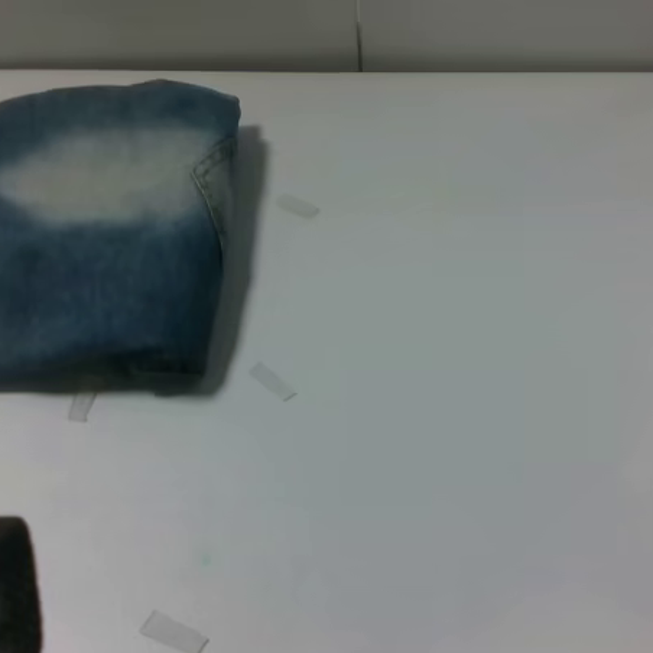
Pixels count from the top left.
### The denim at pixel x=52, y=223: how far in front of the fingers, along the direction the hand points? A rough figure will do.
About 40 cm.

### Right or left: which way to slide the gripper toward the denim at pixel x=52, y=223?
Left.

